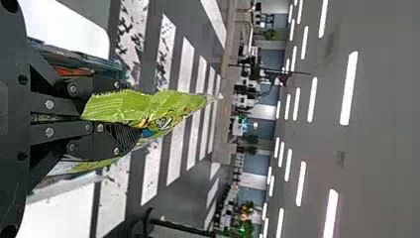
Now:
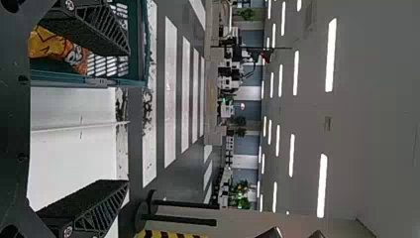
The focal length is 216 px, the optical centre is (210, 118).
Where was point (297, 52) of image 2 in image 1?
[315, 78]
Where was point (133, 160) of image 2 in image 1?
[133, 178]
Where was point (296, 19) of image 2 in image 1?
[317, 45]
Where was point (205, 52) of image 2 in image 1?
[222, 70]
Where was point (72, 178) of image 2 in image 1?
out of view
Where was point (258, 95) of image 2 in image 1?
[273, 115]
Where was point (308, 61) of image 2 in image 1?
[326, 90]
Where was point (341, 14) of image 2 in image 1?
[362, 46]
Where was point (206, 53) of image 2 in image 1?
[223, 71]
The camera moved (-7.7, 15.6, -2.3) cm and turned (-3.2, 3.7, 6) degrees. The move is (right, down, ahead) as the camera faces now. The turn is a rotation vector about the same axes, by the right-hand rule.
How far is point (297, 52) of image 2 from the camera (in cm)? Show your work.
Same point in image 1: (315, 78)
Lens distortion: small
With the camera's turn undone = (315, 78) rotated by (3.2, -3.7, -6) degrees = (294, 57)
Parallax in y = 57 - 52 = 5 px, too small to triangulate
Depth by eye ≈ 613.4 cm
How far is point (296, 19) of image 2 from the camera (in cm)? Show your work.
Same point in image 1: (317, 45)
Lens distortion: small
With the camera's turn undone = (317, 45) rotated by (3.2, -3.7, -6) degrees = (294, 23)
Parallax in y = 23 - 19 = 4 px, too small to triangulate
Depth by eye ≈ 635.9 cm
